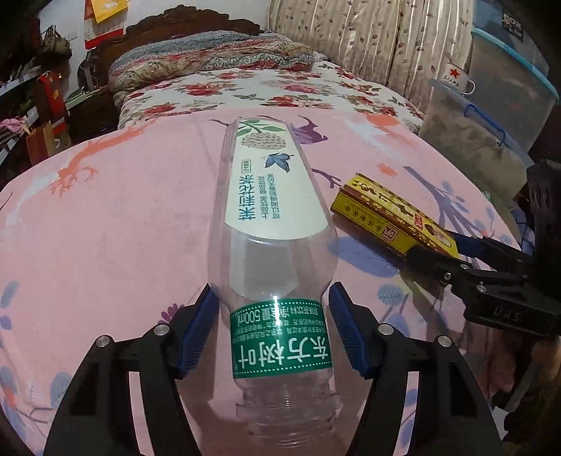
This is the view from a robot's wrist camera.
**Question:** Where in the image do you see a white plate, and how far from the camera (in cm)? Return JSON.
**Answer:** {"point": null, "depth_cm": null}

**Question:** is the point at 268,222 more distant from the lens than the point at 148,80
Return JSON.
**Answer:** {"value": false}

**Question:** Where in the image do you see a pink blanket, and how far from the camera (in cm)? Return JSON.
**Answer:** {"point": [105, 228], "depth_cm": 14.7}

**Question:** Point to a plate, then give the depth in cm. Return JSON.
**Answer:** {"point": null, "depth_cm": null}

